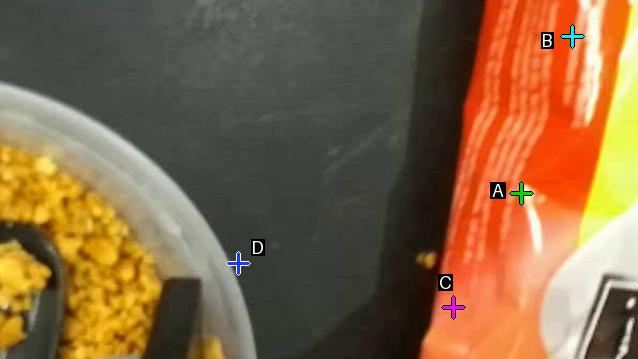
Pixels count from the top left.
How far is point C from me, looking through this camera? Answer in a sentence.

The camera sees point C at a depth of 0.191 m.

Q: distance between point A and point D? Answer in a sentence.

A straight line from point A to point D would be 0.069 m long.

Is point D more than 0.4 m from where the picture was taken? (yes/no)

No

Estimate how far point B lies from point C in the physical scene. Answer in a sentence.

The Euclidean distance from point C to point B measures 0.068 m.

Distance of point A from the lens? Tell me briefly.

Point A lies at roughly 0.184 m from the camera.

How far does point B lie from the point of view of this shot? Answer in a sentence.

The camera's distance to point B comes out to 0.179 m.

